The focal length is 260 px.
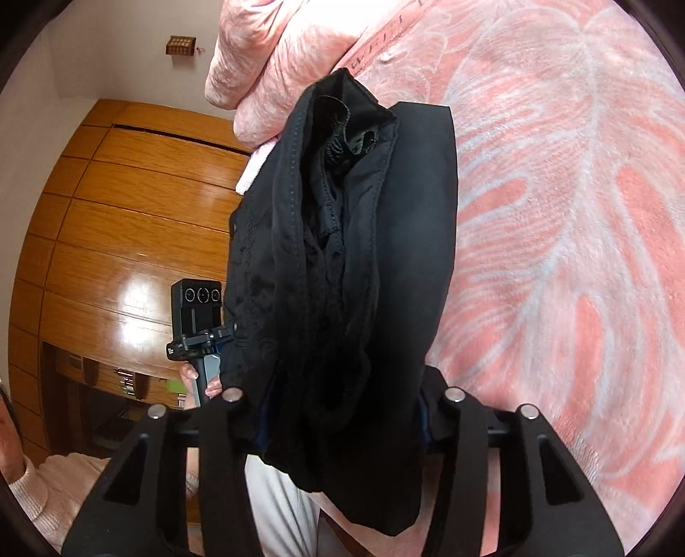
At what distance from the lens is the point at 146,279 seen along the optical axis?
1.508m

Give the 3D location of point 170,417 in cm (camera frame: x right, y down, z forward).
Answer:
(-5.5, 4.3, 6.1)

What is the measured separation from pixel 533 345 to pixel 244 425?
0.103 meters

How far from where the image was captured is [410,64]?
0.183 meters

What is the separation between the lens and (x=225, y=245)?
1882 millimetres

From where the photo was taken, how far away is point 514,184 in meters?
0.093

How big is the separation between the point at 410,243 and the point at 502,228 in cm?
4.4

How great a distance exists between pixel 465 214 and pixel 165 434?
0.150 m

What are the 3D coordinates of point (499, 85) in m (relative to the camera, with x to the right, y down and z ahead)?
(0.089, -0.112, 0.099)

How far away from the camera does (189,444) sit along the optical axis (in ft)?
0.199

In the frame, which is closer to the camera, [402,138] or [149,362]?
[402,138]

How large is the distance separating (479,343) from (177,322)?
357 mm

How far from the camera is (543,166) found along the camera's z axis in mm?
80

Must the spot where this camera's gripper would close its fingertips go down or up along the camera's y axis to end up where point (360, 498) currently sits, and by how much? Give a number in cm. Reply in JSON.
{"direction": "down", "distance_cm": 6.9}

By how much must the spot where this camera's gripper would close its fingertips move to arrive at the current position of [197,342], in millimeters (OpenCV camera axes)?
(-171, 34, 134)

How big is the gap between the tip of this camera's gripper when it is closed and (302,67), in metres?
0.625

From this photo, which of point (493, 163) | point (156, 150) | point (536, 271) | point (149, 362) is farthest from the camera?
point (156, 150)

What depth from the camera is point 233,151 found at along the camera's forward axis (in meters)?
2.012

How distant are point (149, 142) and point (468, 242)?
2.591 metres

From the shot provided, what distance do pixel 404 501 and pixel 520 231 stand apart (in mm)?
130

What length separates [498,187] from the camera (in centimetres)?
10.1

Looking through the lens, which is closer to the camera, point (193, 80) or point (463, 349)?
point (463, 349)

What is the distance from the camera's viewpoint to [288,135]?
0.089m

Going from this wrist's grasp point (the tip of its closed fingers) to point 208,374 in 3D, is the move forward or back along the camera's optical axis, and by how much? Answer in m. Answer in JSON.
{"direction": "forward", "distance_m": 0.194}

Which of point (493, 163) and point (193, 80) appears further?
point (193, 80)

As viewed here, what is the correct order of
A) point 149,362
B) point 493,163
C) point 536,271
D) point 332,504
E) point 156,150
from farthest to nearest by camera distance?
point 156,150
point 149,362
point 332,504
point 493,163
point 536,271

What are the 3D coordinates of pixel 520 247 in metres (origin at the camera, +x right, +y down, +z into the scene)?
(0.071, -0.014, 0.088)
